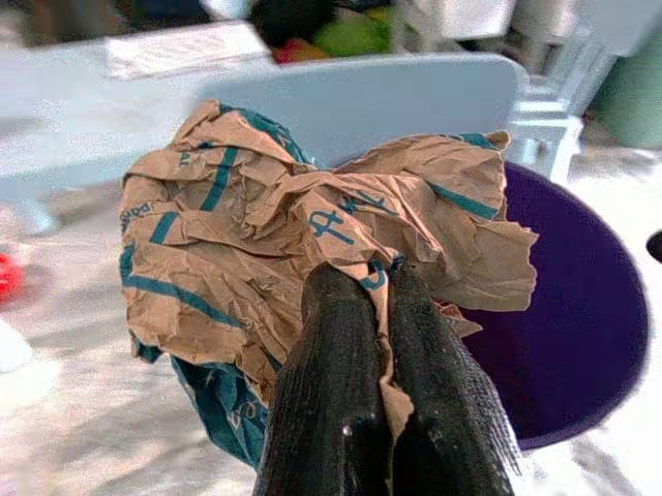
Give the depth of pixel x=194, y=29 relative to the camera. About 101.6cm from the camera.
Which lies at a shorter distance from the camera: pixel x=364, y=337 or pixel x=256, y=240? It looks like pixel x=364, y=337 is nearer.
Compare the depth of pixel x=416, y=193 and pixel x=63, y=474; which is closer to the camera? Pixel x=416, y=193.
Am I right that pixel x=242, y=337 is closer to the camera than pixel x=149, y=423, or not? Yes.
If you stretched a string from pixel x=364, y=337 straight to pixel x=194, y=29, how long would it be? Roughly 114.7cm.
